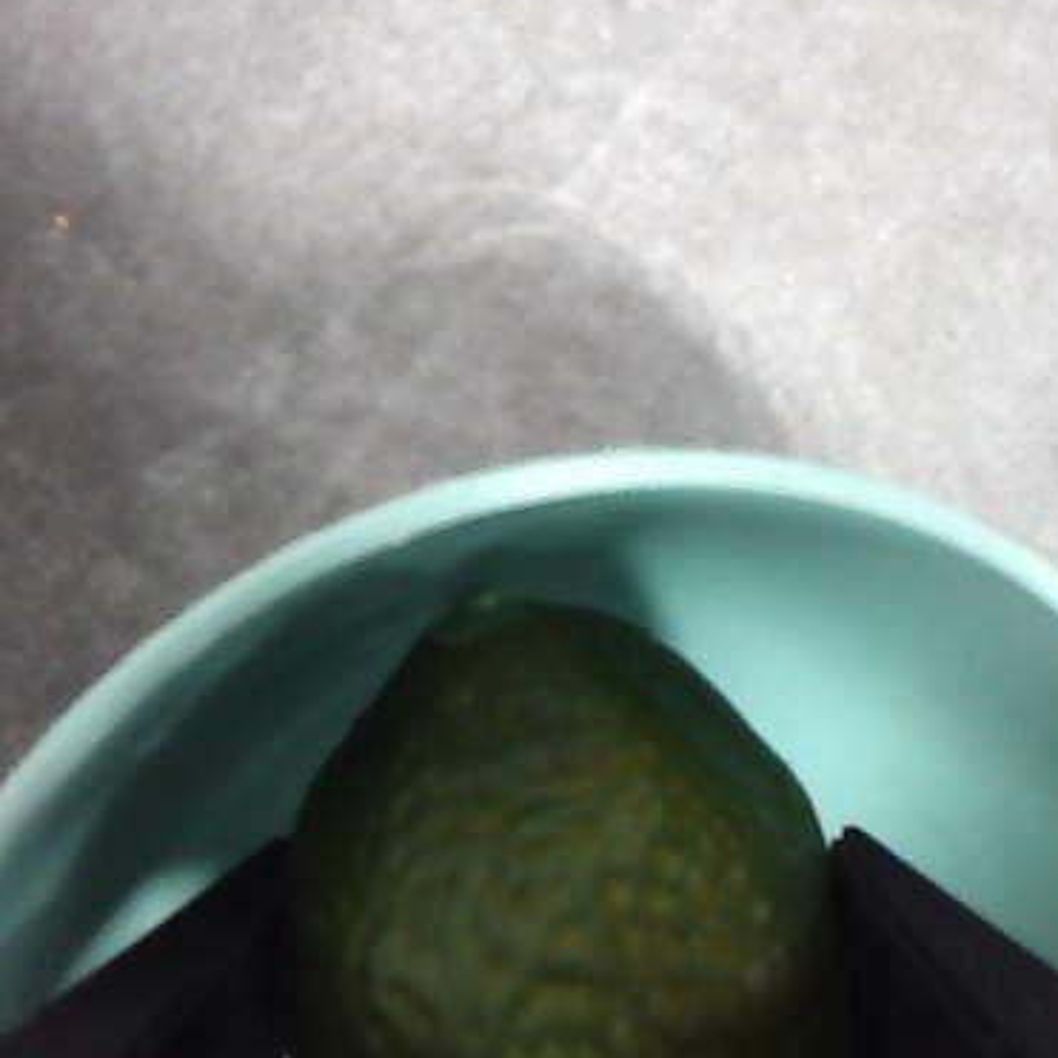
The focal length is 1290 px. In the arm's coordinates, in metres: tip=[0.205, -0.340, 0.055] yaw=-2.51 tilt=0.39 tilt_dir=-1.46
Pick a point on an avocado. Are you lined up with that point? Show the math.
Avocado: at (566, 942)
Going straight down, the gripper lands at: (579, 871)
Error right in the picture: about -0.008 m
Error up in the picture: about 0.003 m
Picture right, in the arm's axes = (cos(yaw), sin(yaw)) = (cos(-2.51), sin(-2.51)) = (-0.807, -0.590)
Picture up, in the arm's axes = (-sin(yaw), cos(yaw)) = (0.590, -0.807)
Move = error right * picture right + error up * picture up = -0.008 * (-0.807, -0.590) + 0.003 * (0.590, -0.807) = (0.008, 0.002) m
Target = tip + move = (0.205, -0.340) + (0.008, 0.002) = (0.213, -0.338) m
Distance to move = sqrt(0.008^2 + 0.002^2) = 0.008 m
Lined up (within 0.02 m)? 0.008 < 0.02, so yes
